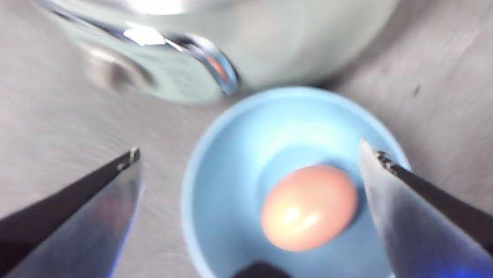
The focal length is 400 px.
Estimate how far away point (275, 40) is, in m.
0.197
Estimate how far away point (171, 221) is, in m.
0.272
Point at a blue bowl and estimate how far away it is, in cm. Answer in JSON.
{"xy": [222, 163], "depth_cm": 24.0}
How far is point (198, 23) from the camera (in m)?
0.176
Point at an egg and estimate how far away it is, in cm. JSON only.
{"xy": [310, 207], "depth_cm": 22.2}
